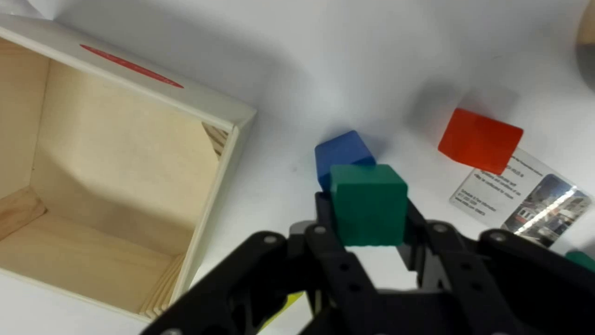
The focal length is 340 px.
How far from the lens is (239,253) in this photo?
4.41 inches

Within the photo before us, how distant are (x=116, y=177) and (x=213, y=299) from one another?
0.182 metres

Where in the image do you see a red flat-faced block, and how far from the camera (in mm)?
(481,140), 191 mm

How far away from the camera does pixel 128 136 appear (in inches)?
8.92

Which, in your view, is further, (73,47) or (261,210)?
(261,210)

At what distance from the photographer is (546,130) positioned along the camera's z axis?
217 millimetres

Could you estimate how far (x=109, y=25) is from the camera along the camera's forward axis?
20.6 cm

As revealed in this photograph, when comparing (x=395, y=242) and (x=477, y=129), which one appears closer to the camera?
(x=395, y=242)

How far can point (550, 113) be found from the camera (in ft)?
0.698

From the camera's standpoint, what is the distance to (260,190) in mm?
238

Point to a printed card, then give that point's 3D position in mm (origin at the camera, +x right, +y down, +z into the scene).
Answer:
(541, 205), at (165, 24, 233)

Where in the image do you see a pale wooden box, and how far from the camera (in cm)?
[214, 199], 17.1 cm

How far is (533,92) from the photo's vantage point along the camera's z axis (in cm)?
20.9

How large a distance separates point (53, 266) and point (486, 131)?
0.874 ft

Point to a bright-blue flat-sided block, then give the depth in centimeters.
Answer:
(341,150), 19.3 centimeters

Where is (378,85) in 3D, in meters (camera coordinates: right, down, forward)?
(0.049, -0.052, 0.211)

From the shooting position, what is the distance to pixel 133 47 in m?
0.210

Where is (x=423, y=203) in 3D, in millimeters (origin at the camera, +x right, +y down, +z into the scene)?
(86, 23, 237)

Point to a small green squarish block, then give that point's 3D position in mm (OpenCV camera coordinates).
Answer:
[371,206], at (30, 15, 142)

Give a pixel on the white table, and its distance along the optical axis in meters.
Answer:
(279, 199), 0.240 meters

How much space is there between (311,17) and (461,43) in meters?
0.090

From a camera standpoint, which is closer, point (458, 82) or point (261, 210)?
point (458, 82)

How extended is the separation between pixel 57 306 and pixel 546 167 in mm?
383
